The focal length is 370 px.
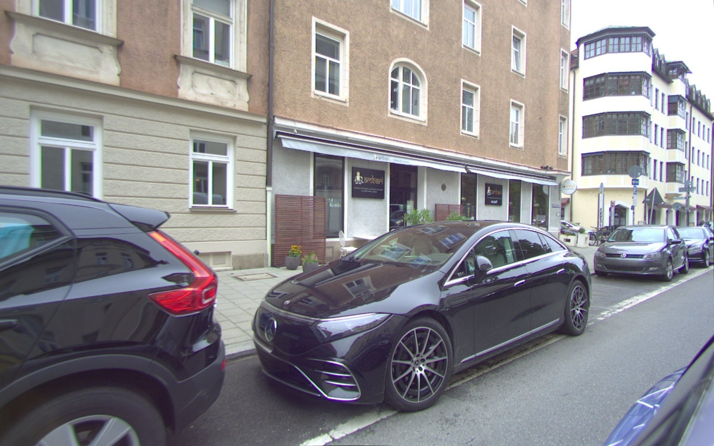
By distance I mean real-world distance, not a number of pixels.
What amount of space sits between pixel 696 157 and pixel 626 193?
21.2 metres

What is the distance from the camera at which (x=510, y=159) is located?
674 inches

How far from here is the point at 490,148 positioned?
16.2m

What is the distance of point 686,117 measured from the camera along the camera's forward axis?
3656cm

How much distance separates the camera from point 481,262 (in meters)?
4.67

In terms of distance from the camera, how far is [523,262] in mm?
4065

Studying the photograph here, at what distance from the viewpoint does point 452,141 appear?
14.5 metres

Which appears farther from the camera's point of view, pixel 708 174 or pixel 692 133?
pixel 708 174

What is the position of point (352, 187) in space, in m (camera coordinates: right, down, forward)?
(0.02, -0.95, 11.44)

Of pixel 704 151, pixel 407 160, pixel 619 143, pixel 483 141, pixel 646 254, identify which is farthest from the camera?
pixel 704 151

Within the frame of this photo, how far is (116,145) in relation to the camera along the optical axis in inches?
296

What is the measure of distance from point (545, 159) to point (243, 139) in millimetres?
16337

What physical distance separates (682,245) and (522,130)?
9.20 meters

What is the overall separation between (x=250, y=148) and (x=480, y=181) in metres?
10.3

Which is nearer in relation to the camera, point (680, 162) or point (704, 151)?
point (680, 162)

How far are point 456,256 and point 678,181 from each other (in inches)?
1686

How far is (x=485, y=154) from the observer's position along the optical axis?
15.9 m

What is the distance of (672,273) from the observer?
952cm

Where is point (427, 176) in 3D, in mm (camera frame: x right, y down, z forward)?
(2801, -1504, 13652)

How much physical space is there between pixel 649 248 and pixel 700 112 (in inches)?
1946

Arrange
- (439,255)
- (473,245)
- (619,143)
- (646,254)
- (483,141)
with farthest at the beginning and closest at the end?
(619,143) → (483,141) → (646,254) → (439,255) → (473,245)

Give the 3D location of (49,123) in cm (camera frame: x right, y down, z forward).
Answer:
(-690, -208, 843)

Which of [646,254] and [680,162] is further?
[680,162]
